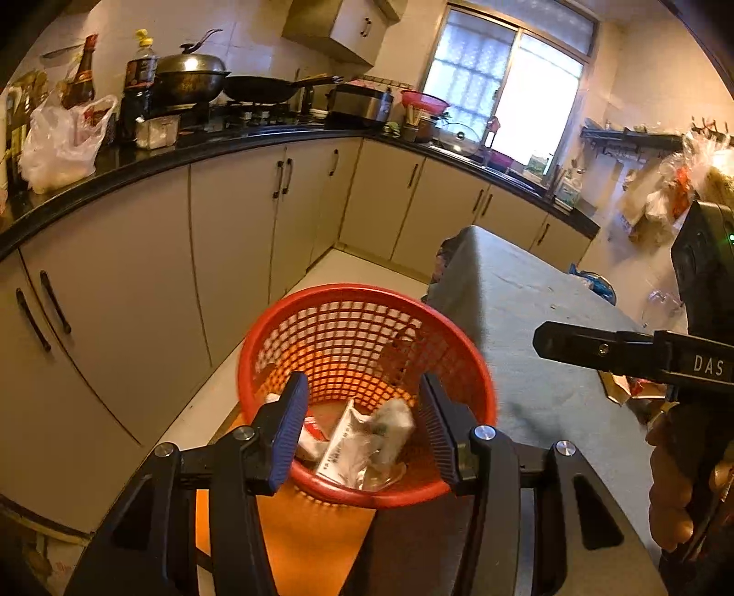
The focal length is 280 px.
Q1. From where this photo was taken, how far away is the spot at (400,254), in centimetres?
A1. Somewhere near 167.8 centimetres.

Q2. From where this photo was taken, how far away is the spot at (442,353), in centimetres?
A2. Somewhere near 27.4 centimetres.

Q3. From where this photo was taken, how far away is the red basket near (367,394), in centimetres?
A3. Somewhere near 33.8 centimetres.

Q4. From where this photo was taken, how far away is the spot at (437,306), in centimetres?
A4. Somewhere near 55.3 centimetres.

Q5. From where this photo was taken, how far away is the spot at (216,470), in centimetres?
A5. Somewhere near 5.7 centimetres.

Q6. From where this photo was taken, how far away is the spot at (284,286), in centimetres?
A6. Somewhere near 125.5 centimetres.

